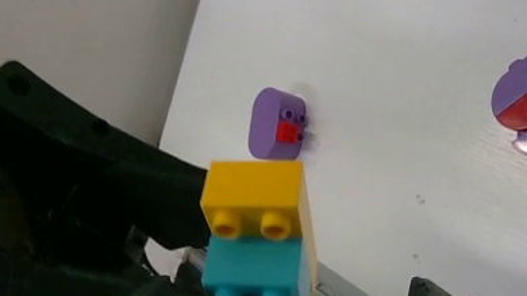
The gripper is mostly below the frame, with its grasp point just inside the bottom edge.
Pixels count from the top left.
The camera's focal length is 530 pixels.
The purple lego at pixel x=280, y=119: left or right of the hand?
Left.
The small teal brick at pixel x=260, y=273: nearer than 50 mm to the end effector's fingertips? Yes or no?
Yes.
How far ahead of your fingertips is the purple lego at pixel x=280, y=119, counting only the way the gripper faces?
Around 277 mm.
